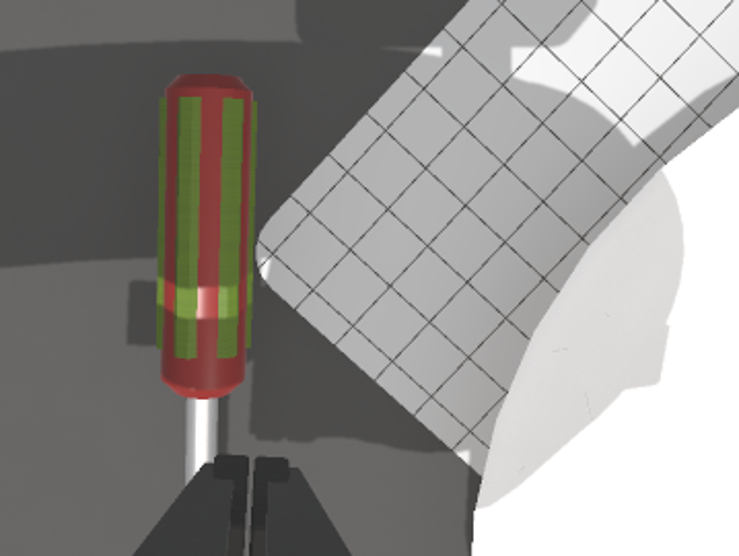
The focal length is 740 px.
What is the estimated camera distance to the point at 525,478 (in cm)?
17.2

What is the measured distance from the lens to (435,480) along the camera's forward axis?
0.191m

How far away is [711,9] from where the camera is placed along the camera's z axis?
179 mm

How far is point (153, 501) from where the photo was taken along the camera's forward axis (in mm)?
180

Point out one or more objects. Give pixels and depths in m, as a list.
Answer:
- screwdriver [204, 248]: 0.152 m

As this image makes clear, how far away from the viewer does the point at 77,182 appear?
16.4 cm

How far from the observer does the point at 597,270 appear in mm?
163

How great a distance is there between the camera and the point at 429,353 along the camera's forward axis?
0.184 meters

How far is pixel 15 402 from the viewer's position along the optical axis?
17.1cm
